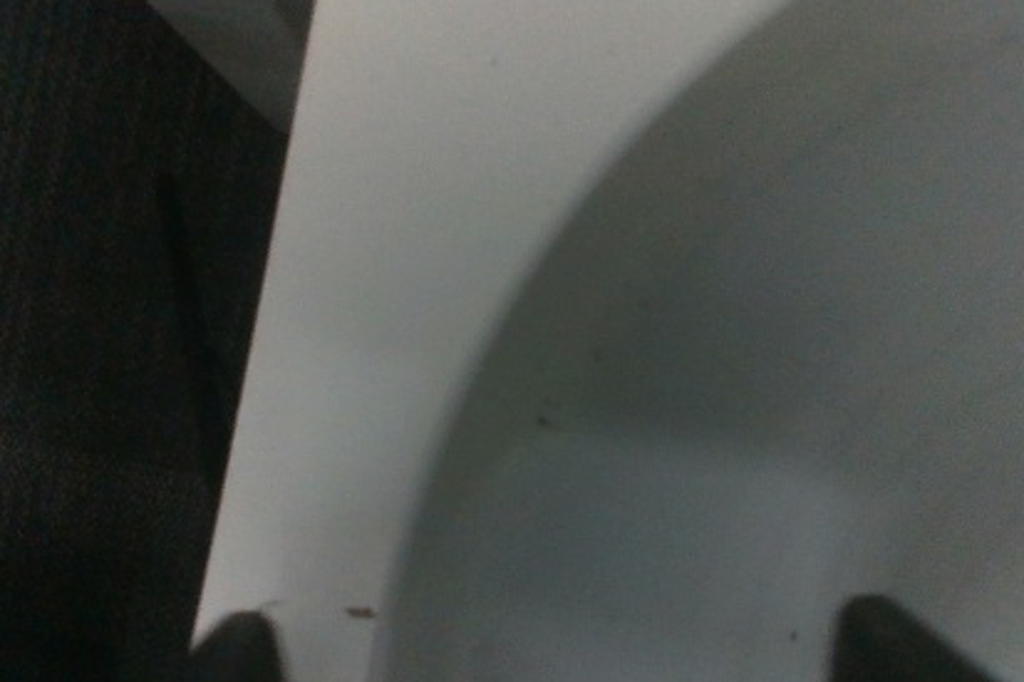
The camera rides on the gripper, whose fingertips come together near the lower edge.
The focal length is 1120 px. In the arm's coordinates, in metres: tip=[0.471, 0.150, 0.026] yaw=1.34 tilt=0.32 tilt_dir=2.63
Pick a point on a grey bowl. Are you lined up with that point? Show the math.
Grey bowl: at (841, 407)
Spot straight below the gripper: (542, 622)
Gap right in the picture ~ 0.039 m
Gap up in the picture ~ 0.026 m
Picture right, in the arm's axes = (cos(yaw), sin(yaw)) = (cos(1.34), sin(1.34)) = (0.229, 0.973)
Picture up, in the arm's axes = (-sin(yaw), cos(yaw)) = (-0.973, 0.229)
Move = gap right * picture right + gap up * picture up = 0.039 * (0.229, 0.973) + 0.026 * (-0.973, 0.229) = (-0.016, 0.044) m
New position = tip + move = (0.471, 0.150) + (-0.016, 0.044) = (0.455, 0.194) m
Distance to move = sqrt((-0.016)**2 + 0.044**2) = 0.047 m
Lined up (within 0.02 m)? 0.047 >= 0.02, so no
